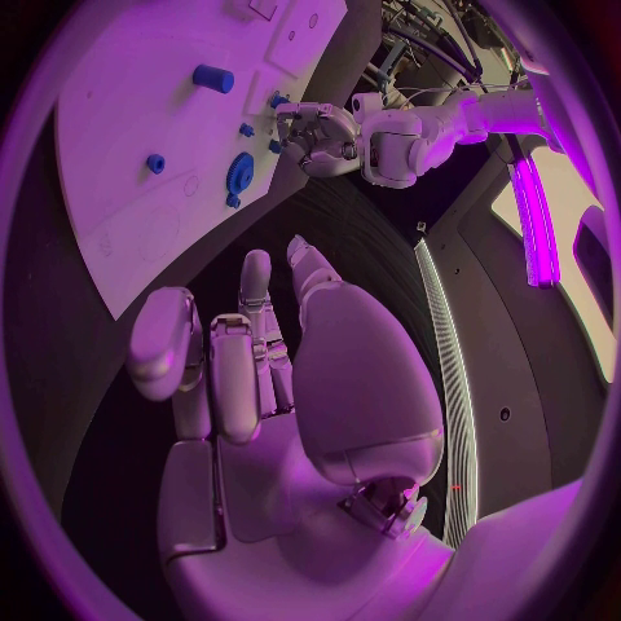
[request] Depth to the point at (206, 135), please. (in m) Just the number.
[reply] 0.134
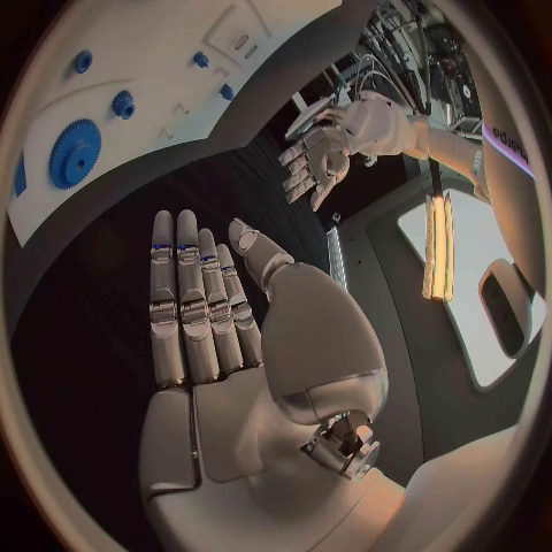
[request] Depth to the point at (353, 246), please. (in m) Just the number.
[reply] 2.339
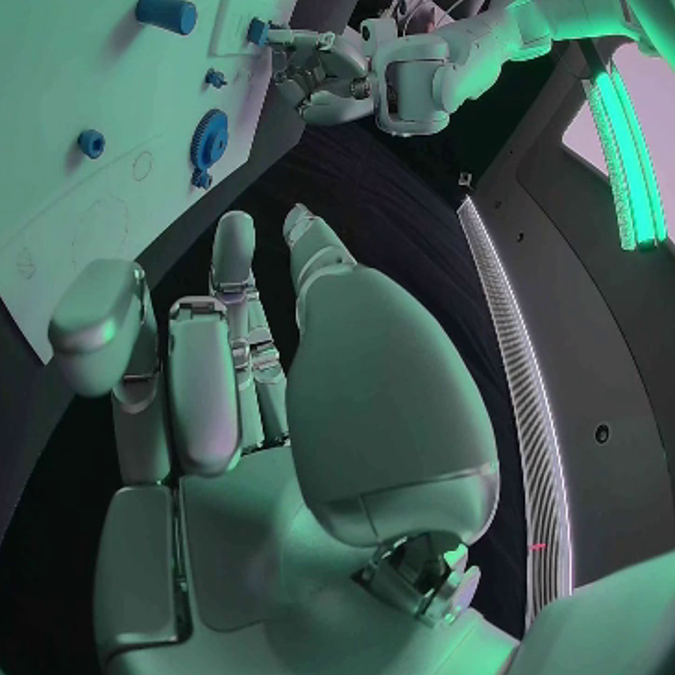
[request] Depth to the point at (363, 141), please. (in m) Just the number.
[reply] 2.163
